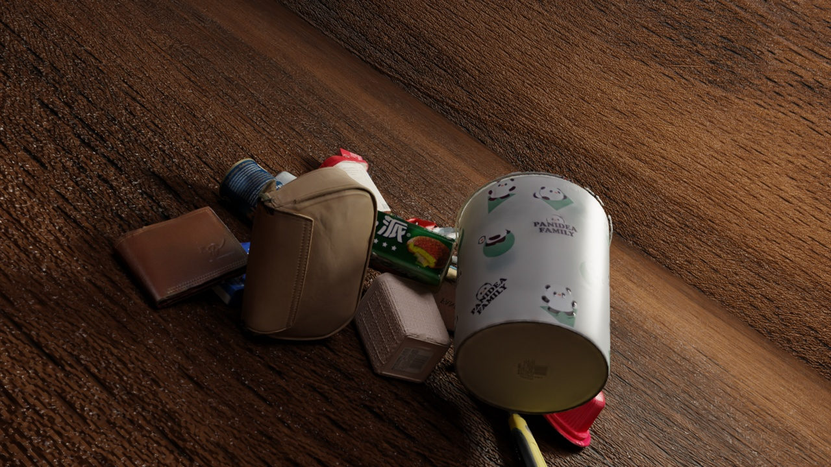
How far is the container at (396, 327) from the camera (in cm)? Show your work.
Endpoints: (402, 277), (403, 379)
Actual size ≈ 13.4 cm
Apparent size = √((403 - 402)² + (379 - 277)²) = 102 px
Focal length ≈ 600 px
Distance = focal length × actual size / apparent size = 600 × 13.4 / 102 = 78.8 cm
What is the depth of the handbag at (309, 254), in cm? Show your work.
Endpoints: (309, 171), (309, 340)
Actual size ≈ 19.5 cm
Apparent size = 340 - 171 = 169 px
Distance = focal length × actual size / apparent size = 600 × 19.5 / 169 = 69.2 cm
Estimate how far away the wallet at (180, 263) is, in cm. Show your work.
Endpoints: (133, 276), (232, 233)
Actual size ≈ 12.3 cm
Apparent size = √((232 - 133)² + (276 - 233)²) = 108 px
Distance = focal length × actual size / apparent size = 600 × 12.3 / 108 = 68.3 cm
